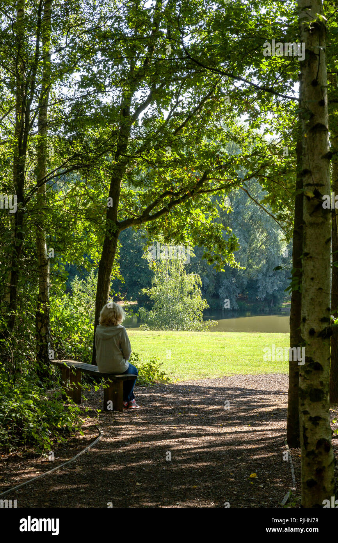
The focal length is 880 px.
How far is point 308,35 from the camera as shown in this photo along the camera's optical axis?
18.5ft

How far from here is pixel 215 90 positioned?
14.8 metres

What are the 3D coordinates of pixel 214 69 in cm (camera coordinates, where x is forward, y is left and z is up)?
(661, -34, 151)

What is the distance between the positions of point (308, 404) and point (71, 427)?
5807mm

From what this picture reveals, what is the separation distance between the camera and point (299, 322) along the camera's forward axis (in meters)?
9.64

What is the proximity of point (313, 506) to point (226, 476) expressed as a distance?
9.13ft

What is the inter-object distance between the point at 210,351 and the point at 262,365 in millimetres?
5191

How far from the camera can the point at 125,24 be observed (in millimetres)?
14430

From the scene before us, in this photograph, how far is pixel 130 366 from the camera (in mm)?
13547

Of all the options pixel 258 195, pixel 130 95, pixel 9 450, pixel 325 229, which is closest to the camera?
pixel 325 229

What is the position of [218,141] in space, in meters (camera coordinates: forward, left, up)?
(20.16, -1.14, 2.96)

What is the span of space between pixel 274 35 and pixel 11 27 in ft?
13.0

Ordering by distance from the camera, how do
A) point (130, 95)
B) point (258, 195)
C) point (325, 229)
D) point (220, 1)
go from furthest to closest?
point (258, 195), point (130, 95), point (220, 1), point (325, 229)

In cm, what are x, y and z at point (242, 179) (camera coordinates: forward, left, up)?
(1575, -131, 163)

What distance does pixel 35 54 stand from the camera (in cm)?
1189

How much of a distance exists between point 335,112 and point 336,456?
467 centimetres

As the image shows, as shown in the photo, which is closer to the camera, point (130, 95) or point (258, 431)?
point (258, 431)

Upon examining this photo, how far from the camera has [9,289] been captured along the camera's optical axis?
40.4 feet

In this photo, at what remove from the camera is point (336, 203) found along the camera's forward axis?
13.1 m

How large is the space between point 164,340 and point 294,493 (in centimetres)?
3313

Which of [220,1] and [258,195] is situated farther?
[258,195]

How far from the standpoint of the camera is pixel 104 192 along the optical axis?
67.5 feet

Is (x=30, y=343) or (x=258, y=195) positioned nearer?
(x=30, y=343)
